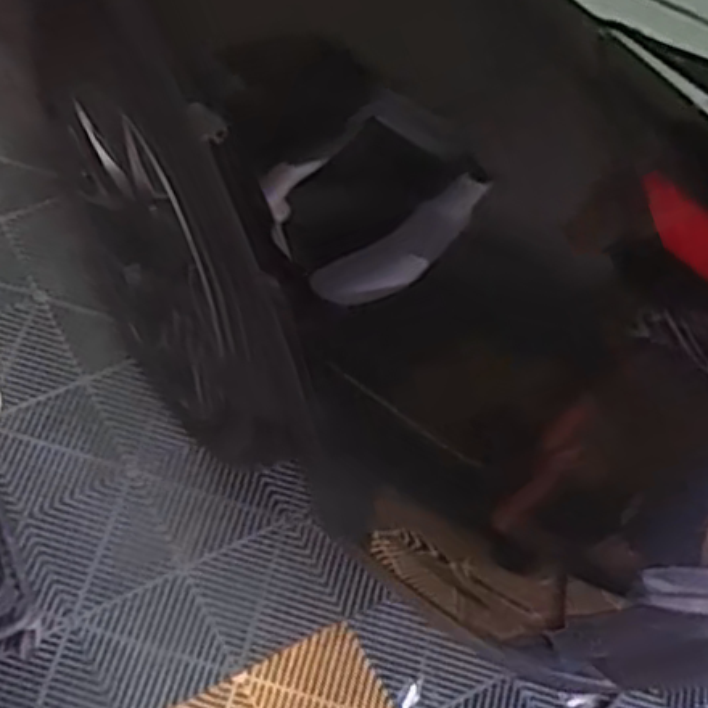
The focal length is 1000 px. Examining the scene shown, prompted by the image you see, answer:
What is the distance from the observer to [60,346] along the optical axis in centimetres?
183.2

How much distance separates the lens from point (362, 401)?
149.0 cm

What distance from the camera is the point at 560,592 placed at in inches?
47.88

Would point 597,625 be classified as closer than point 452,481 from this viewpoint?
Yes

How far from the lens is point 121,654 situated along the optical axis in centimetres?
154.6

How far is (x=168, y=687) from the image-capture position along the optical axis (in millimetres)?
1531

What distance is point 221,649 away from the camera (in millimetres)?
1579

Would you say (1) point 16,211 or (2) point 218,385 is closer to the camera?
(2) point 218,385

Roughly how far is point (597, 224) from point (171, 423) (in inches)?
35.38

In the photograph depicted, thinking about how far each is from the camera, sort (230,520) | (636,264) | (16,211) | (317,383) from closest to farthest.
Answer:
(636,264)
(317,383)
(230,520)
(16,211)

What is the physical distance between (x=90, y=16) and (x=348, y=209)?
1041mm

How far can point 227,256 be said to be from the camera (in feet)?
4.661

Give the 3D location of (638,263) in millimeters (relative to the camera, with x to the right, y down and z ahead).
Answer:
(303, -95, 1112)

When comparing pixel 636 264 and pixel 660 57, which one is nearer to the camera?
pixel 660 57

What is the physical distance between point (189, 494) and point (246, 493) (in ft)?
0.332

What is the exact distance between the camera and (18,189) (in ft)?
6.582

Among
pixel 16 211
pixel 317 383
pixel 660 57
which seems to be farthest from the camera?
pixel 16 211

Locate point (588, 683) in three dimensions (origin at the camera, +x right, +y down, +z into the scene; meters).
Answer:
(0.290, 0.408, 1.230)

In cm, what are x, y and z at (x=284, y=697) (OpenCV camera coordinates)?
(-11.1, 55.0, 155.7)

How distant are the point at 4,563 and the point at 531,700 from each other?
2.820 feet

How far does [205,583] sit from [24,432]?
16.72 inches

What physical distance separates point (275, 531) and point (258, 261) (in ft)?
1.690

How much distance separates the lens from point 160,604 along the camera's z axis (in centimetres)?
160.0
